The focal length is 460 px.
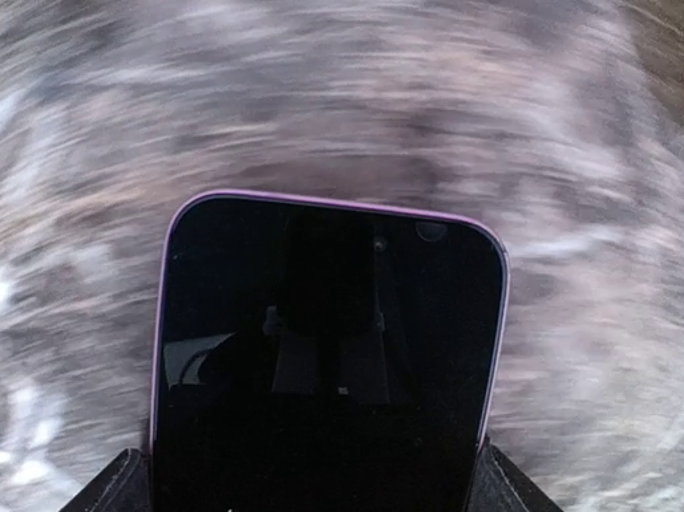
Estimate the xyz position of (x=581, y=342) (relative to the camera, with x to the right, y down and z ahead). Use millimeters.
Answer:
(60, 22, 103)

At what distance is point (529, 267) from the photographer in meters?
0.101

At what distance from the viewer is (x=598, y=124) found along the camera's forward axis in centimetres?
10.3

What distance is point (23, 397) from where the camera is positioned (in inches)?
3.59

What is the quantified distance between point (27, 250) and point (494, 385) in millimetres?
116

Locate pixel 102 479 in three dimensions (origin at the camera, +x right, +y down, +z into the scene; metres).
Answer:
(-0.047, 0.045, 0.075)

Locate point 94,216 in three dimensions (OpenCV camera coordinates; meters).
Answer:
(-0.056, -0.009, 0.093)

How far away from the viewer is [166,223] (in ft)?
0.309

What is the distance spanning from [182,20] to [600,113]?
0.108 m

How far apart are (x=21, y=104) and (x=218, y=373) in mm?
83

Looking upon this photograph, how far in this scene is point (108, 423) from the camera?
93 mm

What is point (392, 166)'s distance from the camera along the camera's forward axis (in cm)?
9.8

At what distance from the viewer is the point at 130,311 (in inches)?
3.69

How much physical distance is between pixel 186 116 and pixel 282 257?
0.039 metres

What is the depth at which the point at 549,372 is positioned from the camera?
0.335ft

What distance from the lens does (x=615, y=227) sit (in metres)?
0.103

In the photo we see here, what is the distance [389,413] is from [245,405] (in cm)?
3.1

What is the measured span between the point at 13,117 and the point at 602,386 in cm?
16.7
